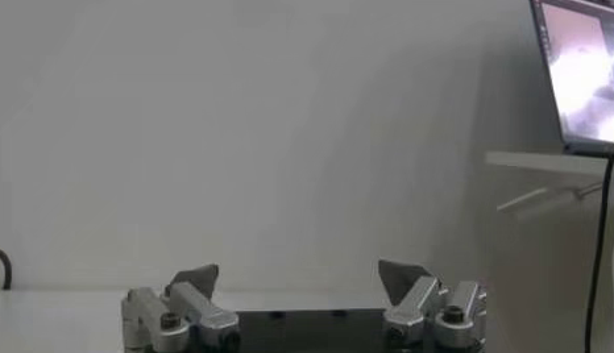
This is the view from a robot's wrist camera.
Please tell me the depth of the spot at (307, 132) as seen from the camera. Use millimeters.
Its depth is about 596 mm.

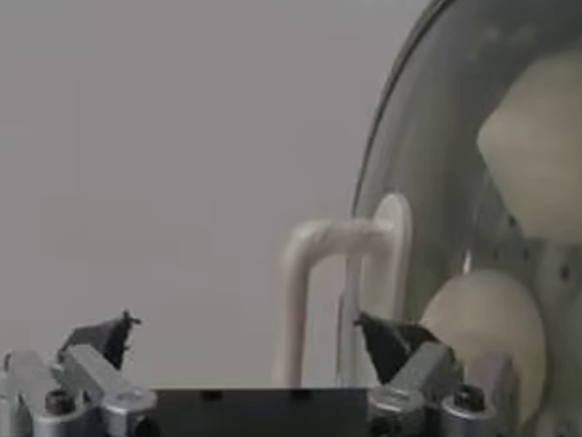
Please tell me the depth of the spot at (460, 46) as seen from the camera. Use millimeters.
Its depth is about 273 mm.

